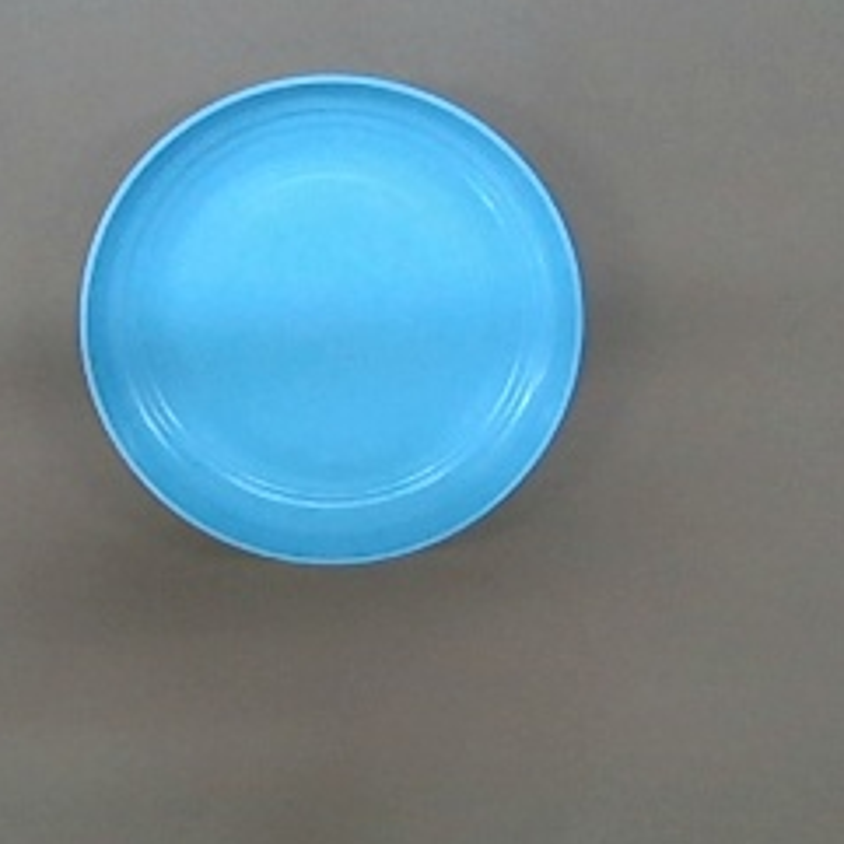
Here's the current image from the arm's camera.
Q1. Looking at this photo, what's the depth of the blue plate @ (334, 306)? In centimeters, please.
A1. 54.9cm.

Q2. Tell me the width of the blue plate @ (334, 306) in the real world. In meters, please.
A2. 0.195m.

